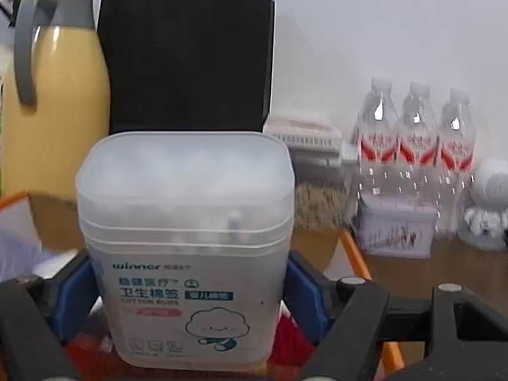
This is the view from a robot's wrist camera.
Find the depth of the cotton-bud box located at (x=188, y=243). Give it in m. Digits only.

0.111

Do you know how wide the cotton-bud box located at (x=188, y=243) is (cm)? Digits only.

5.3

